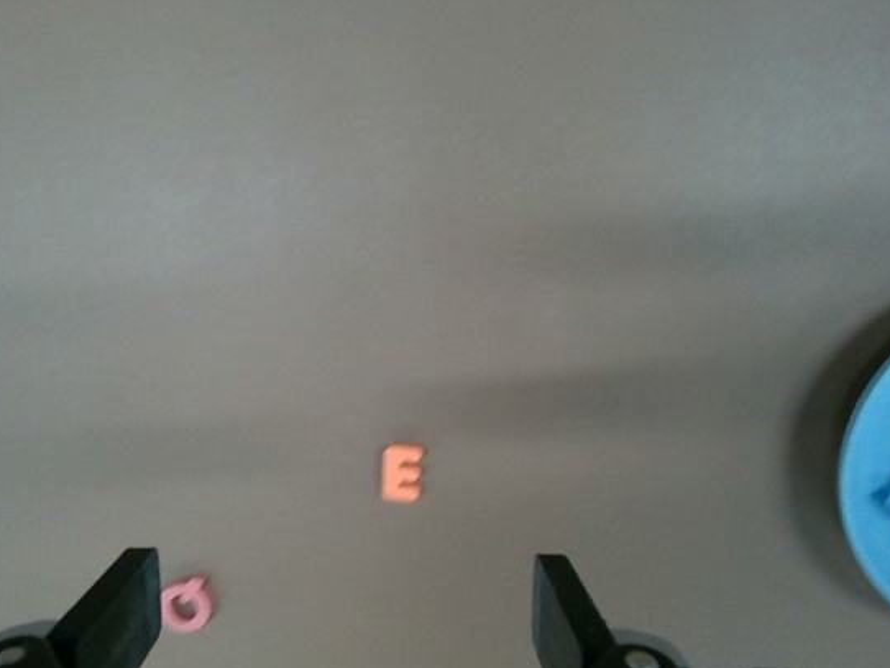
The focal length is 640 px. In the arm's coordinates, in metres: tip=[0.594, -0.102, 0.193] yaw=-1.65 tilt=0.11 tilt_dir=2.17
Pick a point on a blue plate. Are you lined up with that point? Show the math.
Blue plate: pixel (879, 491)
Going straight down, the gripper lands at: (399, 398)
Gap right in the image ≈ 0.258 m
Gap up in the image ≈ -0.051 m
Image right, in the arm's axes = (cos(yaw), sin(yaw)) = (cos(-1.65), sin(-1.65)) = (-0.079, -0.997)
Image up, in the arm's axes = (-sin(yaw), cos(yaw)) = (0.997, -0.079)
Move = gap right × image right + gap up × image up = 0.258 × (-0.079, -0.997) + (-0.051) × (0.997, -0.079) = (-0.071, -0.253) m
Target = tip + move = (0.594, -0.102) + (-0.071, -0.253) = (0.523, -0.355) m
Length of the move = √((-0.071)² + (-0.253)²) = 0.263 m
Lined up (within 0.02 m)? 0.263 ≥ 0.02, so no
